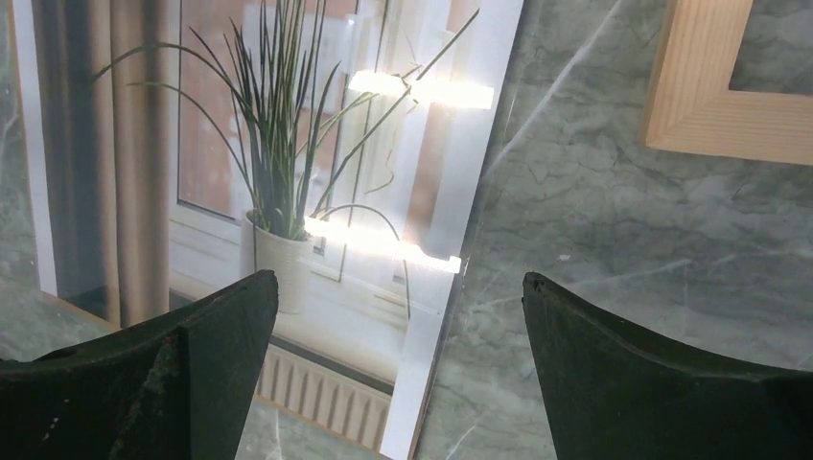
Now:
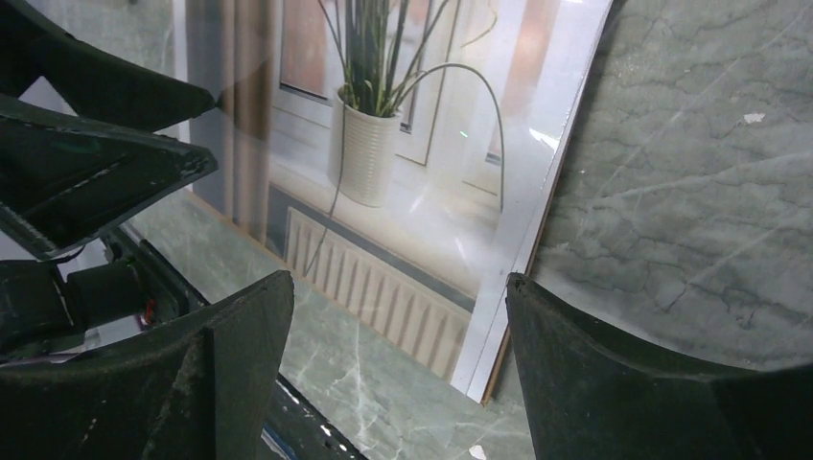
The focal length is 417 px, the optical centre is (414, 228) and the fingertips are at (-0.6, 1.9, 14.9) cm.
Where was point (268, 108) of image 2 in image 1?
[165, 221]
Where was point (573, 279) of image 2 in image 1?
[463, 361]
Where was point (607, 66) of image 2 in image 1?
[475, 216]
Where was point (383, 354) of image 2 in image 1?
[305, 434]
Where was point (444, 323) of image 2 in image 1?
[368, 406]
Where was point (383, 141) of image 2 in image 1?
[297, 260]
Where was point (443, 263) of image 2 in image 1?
[361, 358]
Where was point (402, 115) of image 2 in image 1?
[314, 240]
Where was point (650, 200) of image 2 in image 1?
[510, 307]
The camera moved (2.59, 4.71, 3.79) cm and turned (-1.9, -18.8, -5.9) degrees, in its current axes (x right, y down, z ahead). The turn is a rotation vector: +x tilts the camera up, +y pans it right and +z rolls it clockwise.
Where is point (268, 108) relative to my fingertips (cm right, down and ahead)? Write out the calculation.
In image 1: (165, 221)
Lens distortion: small
Without the rotation = (165, 221) rotated by (1.9, 18.8, 5.9) degrees = (327, 193)
Disparity in y = 193 - 108 = 85 px
Pixels from centre = 193 - 228 = -35 px
Depth = (focal length * move down - pixels from centre * move ahead) / disparity = (417 * 4.71 - (-35) * 3.79) / 85 = (1964.07 - (-132.65)) / 85 = 2096.72 / 85 = 24.7 cm
Right of the camera = (x - centre x) * depth / focal length = (268 - 414) * 24.7 / 417 = -8.6 cm
Down from the camera = (y - centre y) * depth / focal length = (108 - 228) * 24.7 / 417 = -7.1 cm
Offset = (right, down, depth) - fingertips = (-8.6, -7.1, 24.7) - (-0.6, 1.9, 14.9) = (-8.0, -9.0, 9.8) cm
Would the fingertips close on that exact spot? no
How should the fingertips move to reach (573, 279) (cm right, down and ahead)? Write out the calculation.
In image 1: (463, 361)
Lens distortion: small
Without the rotation = (463, 361) rotated by (1.9, 18.8, 5.9) degrees = (596, 370)
Disparity in y = 370 - 279 = 91 px
Pixels from centre = 370 - 228 = 142 px
Depth = (focal length * move down - pixels from centre * move ahead) / disparity = (417 * 4.71 - 142 * 3.79) / 91 = (1964.07 - 538.18) / 91 = 1425.89 / 91 = 15.7 cm
Right of the camera = (x - centre x) * depth / focal length = (573 - 414) * 15.7 / 417 = 6.0 cm
Down from the camera = (y - centre y) * depth / focal length = (279 - 228) * 15.7 / 417 = 1.9 cm
Offset = (right, down, depth) - fingertips = (6.0, 1.9, 15.7) - (-0.6, 1.9, 14.9) = (6.6, 0.0, 0.8) cm
Would the fingertips close on that exact spot? no
